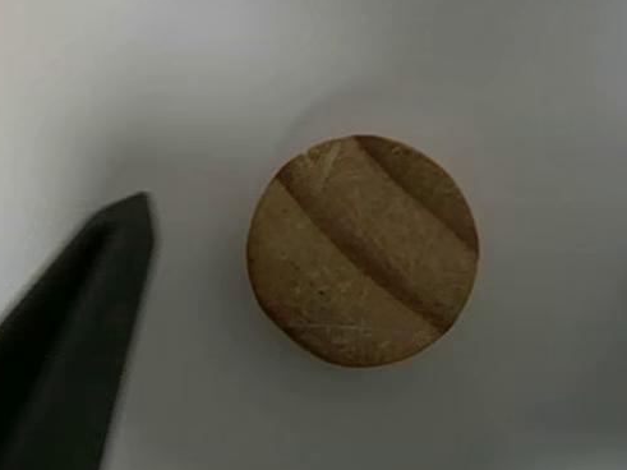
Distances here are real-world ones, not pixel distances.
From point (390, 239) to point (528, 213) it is 31 millimetres.
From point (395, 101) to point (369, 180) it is 25 millimetres.
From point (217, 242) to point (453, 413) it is 50 millimetres.
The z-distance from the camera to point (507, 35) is 139 millimetres.
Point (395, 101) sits 141 millimetres from the camera.
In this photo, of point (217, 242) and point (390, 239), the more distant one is point (217, 242).
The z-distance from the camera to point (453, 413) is 141 millimetres.
